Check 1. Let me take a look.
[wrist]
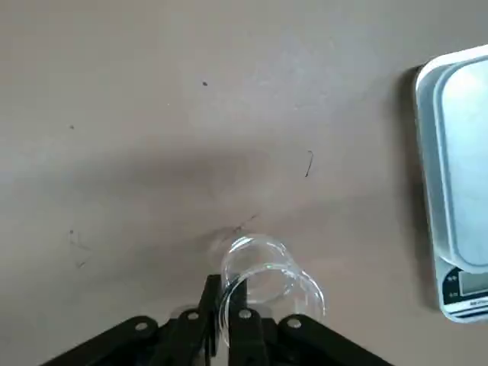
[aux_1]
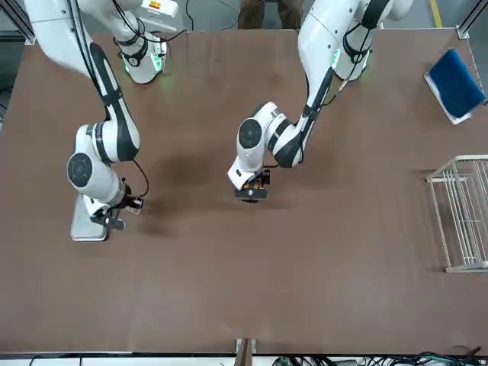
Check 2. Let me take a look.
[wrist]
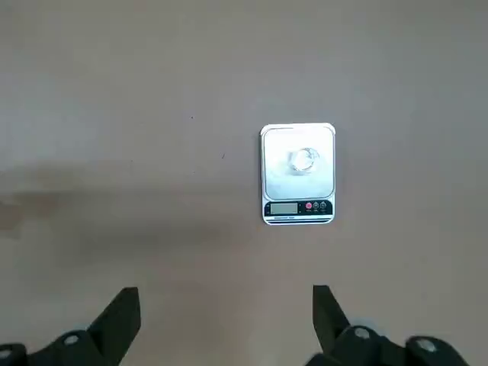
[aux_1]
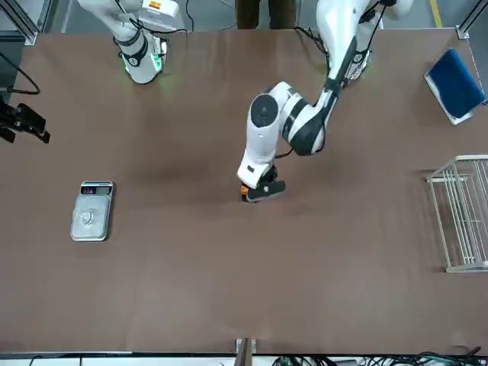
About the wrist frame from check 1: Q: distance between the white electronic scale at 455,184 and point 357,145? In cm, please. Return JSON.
{"answer_cm": 7}
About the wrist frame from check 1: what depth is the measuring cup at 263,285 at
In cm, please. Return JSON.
{"answer_cm": 22}
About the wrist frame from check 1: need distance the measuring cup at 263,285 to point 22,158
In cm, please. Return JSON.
{"answer_cm": 20}
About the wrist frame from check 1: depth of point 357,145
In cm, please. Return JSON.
{"answer_cm": 22}
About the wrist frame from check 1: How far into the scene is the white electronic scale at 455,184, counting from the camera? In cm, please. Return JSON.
{"answer_cm": 20}
